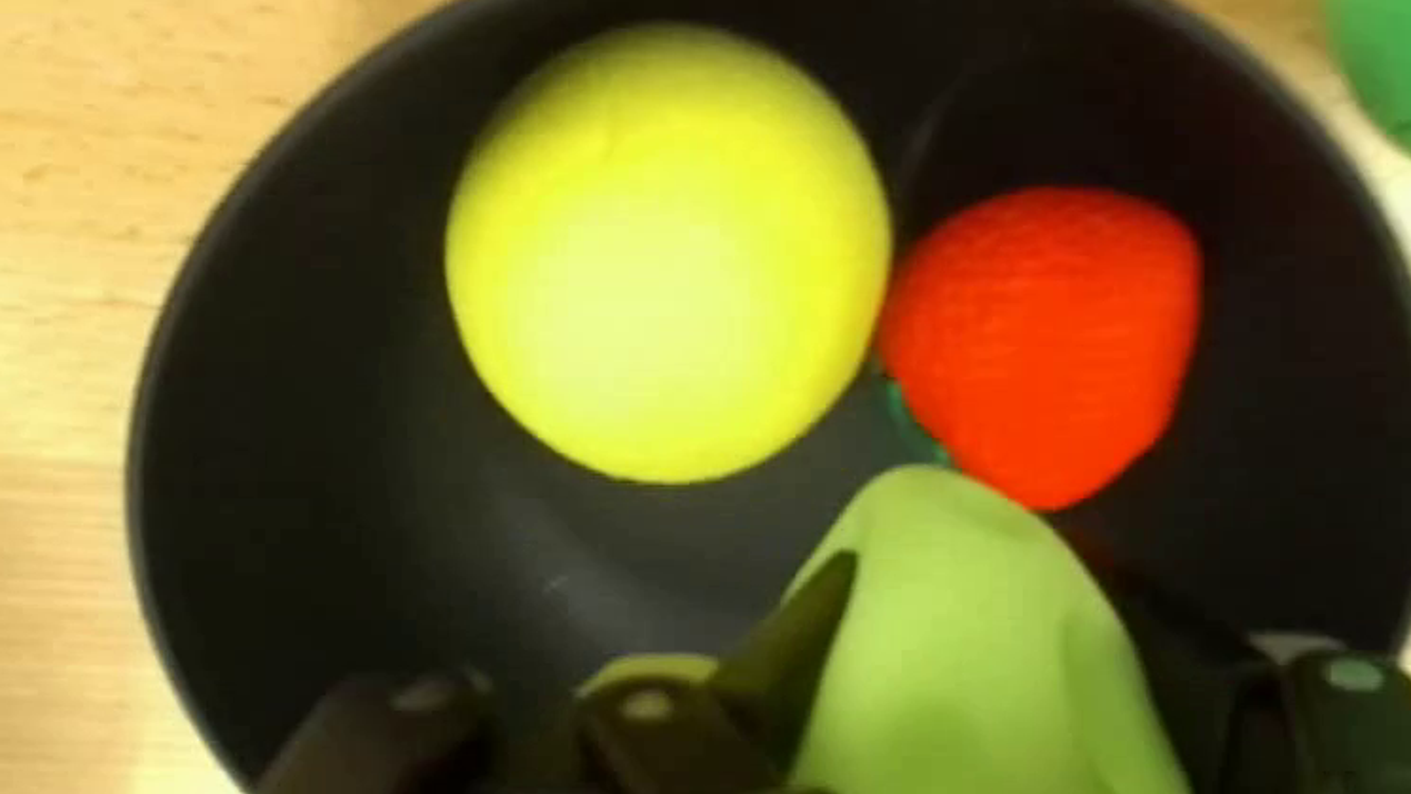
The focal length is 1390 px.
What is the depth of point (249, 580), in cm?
20.9
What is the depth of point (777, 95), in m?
0.171
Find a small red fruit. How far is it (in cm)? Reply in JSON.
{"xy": [1048, 347], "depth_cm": 19.0}
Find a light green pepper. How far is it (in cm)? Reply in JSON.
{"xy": [987, 726], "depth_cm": 12.2}
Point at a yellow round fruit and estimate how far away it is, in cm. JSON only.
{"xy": [669, 254], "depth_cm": 16.6}
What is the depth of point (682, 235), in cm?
16.6
